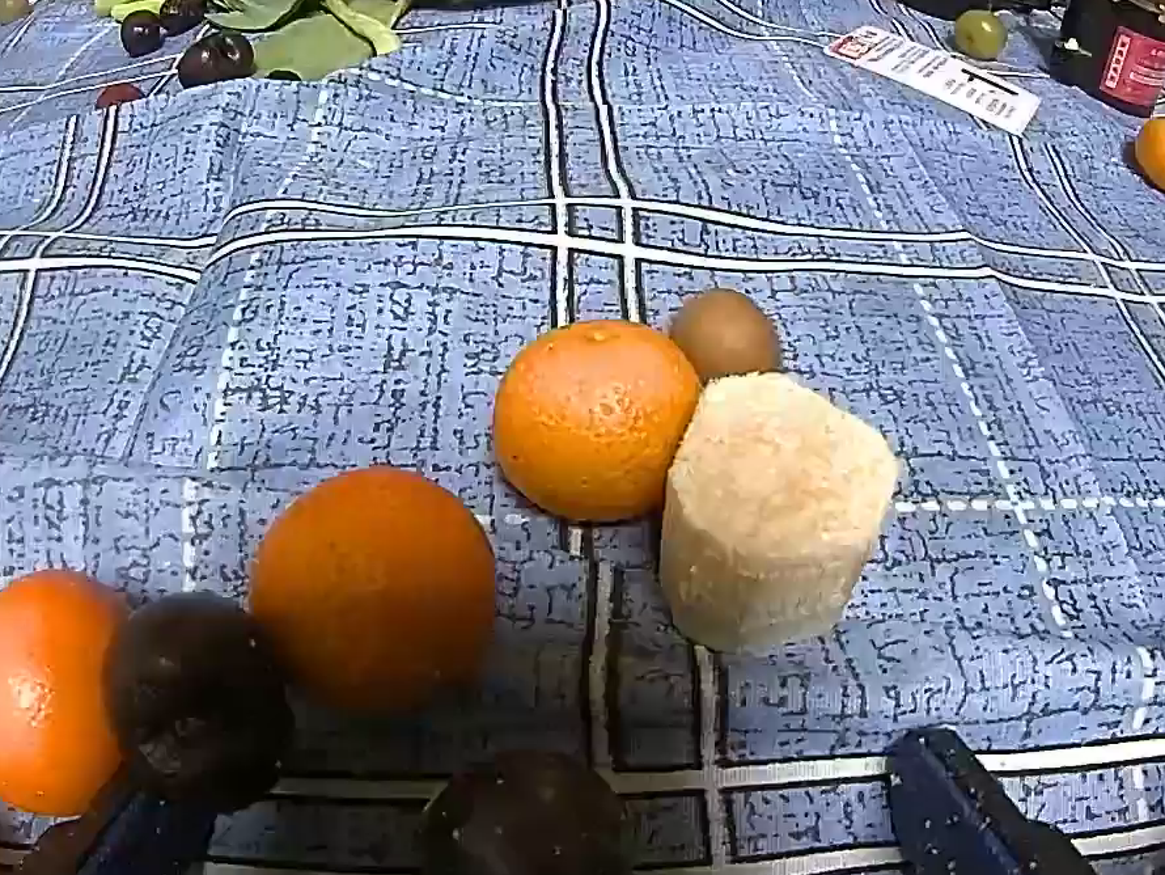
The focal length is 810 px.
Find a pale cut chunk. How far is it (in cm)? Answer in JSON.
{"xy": [779, 484], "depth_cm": 10.3}
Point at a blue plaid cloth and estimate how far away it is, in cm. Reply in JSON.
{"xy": [22, 329], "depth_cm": 16.4}
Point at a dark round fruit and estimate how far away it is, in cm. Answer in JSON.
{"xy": [198, 702], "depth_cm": 8.2}
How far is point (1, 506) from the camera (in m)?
0.126
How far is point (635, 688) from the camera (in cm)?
11.4
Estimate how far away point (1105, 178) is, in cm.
22.2
